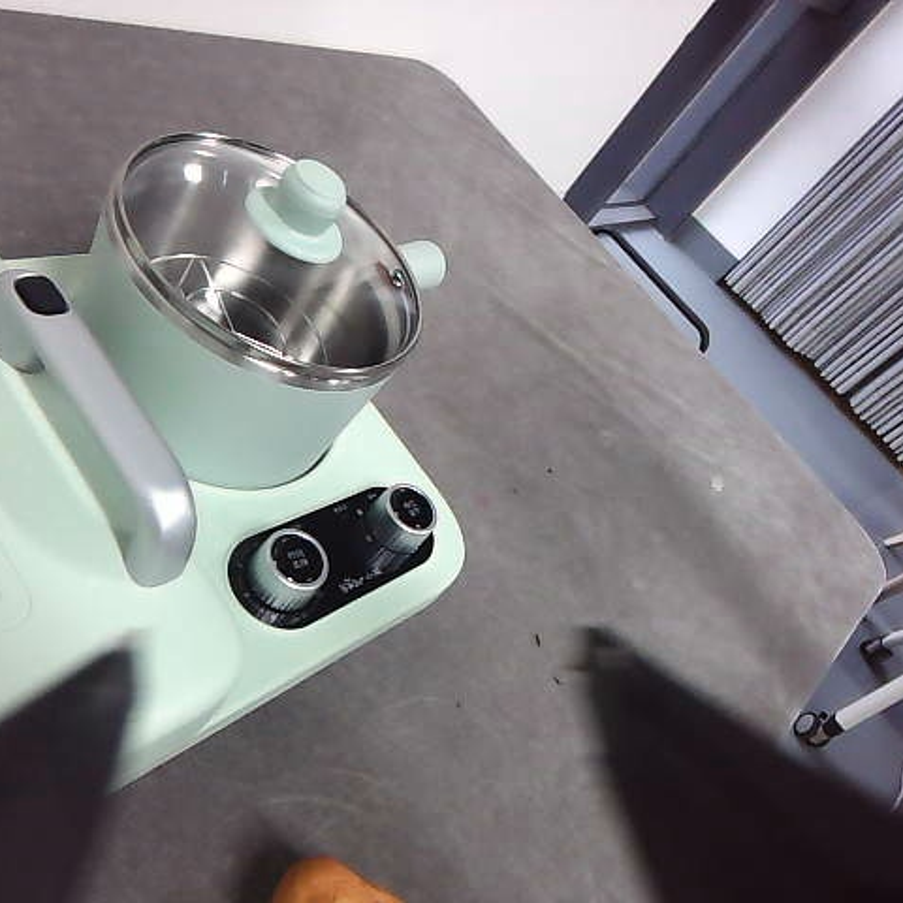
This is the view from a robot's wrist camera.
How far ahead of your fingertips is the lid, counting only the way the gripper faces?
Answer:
approximately 307mm
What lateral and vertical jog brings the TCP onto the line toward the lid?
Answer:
left: 54mm, then up: 22mm
